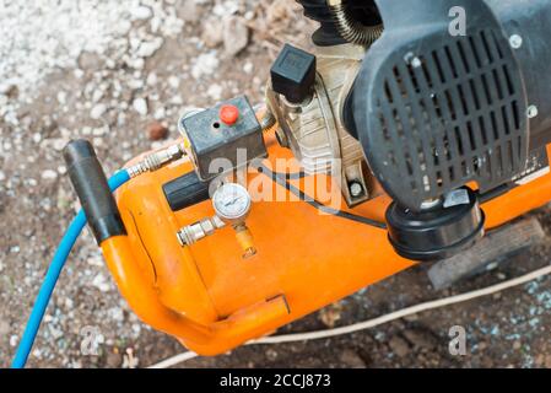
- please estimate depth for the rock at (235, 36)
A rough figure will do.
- The depth is 175 cm.
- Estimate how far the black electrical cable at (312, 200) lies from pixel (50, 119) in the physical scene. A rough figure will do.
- It comes to 61 cm.
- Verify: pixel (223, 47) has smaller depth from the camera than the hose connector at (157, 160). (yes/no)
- no
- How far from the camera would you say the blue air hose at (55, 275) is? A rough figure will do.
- That's 134 cm.
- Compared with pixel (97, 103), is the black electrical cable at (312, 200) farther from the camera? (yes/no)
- no
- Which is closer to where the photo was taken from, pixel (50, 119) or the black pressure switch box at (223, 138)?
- The black pressure switch box at (223, 138) is closest.
